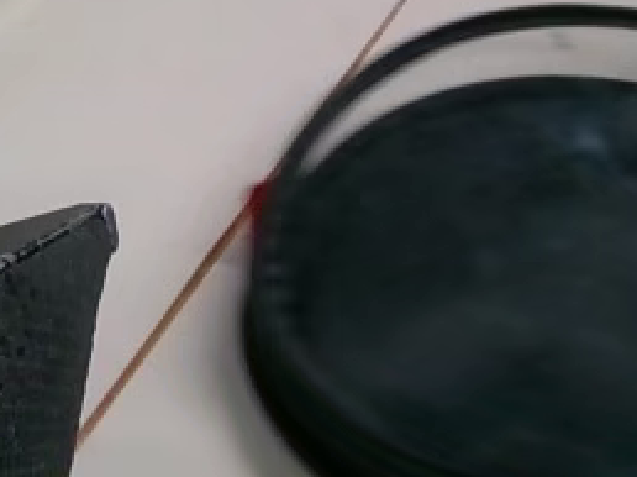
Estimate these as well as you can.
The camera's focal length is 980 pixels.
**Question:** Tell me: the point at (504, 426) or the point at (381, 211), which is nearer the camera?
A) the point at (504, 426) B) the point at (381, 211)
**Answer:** A) the point at (504, 426)

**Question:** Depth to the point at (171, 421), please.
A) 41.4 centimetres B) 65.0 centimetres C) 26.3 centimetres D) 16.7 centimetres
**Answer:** C) 26.3 centimetres

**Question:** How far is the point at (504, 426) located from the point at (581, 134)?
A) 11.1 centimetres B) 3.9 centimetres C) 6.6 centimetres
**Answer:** A) 11.1 centimetres

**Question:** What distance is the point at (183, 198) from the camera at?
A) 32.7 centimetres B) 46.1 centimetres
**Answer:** A) 32.7 centimetres

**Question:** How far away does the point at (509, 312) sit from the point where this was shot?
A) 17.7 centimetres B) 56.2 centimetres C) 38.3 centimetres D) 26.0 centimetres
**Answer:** D) 26.0 centimetres

